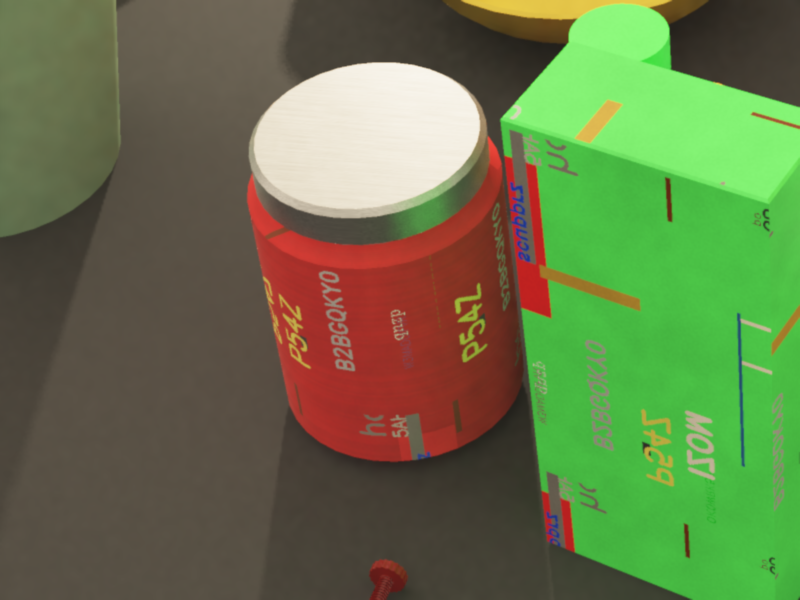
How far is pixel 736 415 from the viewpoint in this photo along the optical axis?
0.701 metres

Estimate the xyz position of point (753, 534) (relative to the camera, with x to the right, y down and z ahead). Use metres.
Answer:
(0.104, 0.069, 0.732)

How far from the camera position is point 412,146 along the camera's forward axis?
2.527 ft

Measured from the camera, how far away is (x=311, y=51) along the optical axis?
3.276 feet

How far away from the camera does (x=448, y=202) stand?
76.0 centimetres

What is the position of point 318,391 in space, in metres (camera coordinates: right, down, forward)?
(-0.027, 0.030, 0.811)

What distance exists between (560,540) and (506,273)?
0.287 feet

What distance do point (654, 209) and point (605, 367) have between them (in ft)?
0.234

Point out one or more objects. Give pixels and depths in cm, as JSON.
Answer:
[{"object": "jar", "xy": [386, 260], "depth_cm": 76.1}]

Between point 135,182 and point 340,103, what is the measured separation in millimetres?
182

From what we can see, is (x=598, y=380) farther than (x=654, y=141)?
Yes

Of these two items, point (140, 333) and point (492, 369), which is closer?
point (492, 369)

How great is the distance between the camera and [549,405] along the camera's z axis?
2.451 ft

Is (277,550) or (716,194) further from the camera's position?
(277,550)

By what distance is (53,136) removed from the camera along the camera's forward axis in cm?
90.9

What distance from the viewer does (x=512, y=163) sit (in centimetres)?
68.5

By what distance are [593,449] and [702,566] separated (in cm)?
5.0

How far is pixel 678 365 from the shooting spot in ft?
2.300
